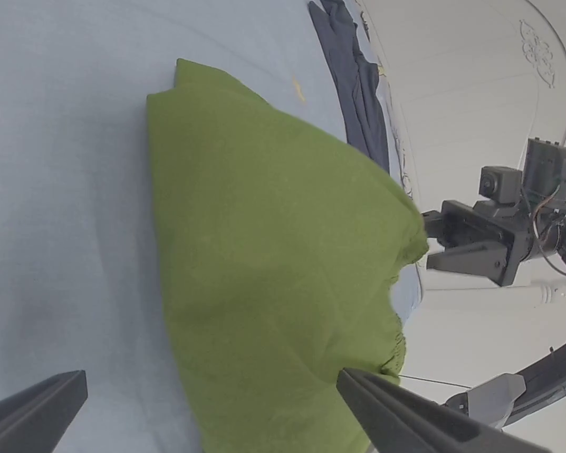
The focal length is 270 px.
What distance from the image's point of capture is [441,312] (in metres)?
0.807

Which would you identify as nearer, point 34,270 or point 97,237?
point 34,270

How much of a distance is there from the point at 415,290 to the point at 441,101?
0.594 m

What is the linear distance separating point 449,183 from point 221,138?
90.8 centimetres

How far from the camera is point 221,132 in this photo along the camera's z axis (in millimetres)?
117

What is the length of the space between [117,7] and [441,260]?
27.1 centimetres

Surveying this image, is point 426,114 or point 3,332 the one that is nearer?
point 3,332

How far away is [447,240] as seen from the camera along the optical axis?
0.932 feet

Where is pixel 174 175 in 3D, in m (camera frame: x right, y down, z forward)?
(-0.047, -0.024, 0.114)

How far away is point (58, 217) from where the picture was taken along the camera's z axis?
0.082m

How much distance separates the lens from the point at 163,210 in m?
0.113

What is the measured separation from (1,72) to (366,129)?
50.2 centimetres

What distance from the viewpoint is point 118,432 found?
0.086 meters

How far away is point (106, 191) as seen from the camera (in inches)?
3.97

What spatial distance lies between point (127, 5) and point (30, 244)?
0.483 feet

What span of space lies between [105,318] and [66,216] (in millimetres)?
46

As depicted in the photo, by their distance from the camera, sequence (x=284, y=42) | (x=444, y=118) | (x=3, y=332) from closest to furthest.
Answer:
(x=3, y=332), (x=284, y=42), (x=444, y=118)

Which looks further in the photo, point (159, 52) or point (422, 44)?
point (422, 44)

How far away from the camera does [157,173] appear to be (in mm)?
116

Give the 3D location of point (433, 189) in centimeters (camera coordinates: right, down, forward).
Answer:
(48.5, -11.9, 85.6)

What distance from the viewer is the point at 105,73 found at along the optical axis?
10.4cm

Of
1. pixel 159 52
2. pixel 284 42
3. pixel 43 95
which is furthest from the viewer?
pixel 284 42

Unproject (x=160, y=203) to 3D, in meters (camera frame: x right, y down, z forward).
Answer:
(-0.055, -0.011, 0.114)
